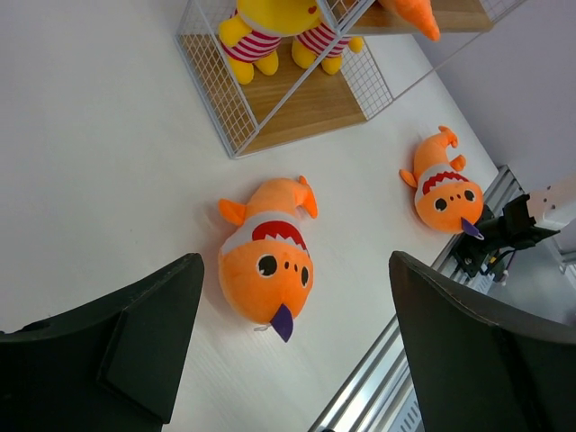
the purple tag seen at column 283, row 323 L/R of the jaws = left
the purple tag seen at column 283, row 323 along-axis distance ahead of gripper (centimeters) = 7
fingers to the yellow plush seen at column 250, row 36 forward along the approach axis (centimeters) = 39
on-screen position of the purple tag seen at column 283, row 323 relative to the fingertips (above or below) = below
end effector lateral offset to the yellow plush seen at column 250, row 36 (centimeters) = 6 to the left
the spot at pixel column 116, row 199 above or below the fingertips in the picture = above
